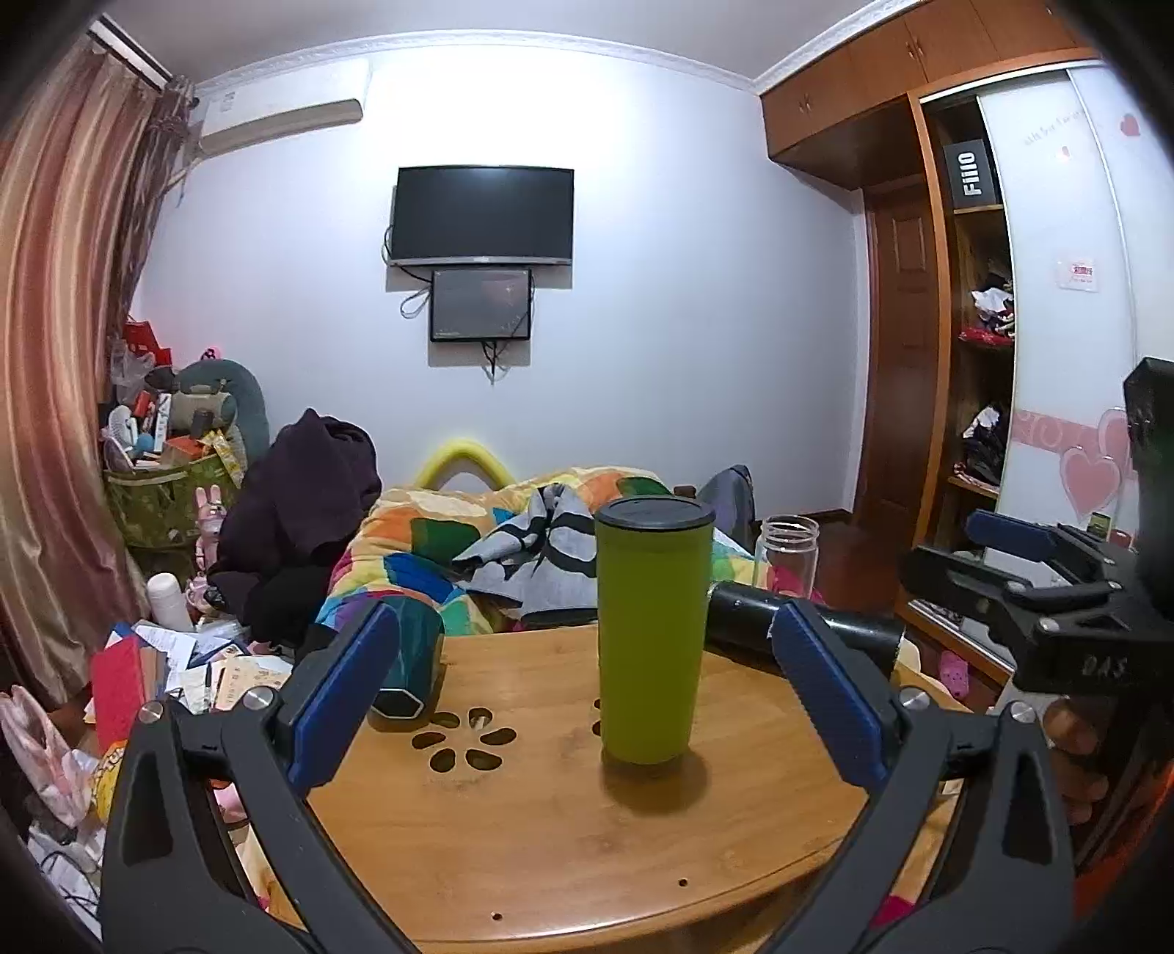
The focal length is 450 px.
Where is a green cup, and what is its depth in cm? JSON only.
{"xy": [654, 632], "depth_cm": 22.7}
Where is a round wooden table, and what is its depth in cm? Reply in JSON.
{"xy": [558, 845], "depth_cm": 19.5}
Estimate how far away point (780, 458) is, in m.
2.28
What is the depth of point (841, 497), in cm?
248.5
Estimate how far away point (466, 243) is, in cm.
158.9
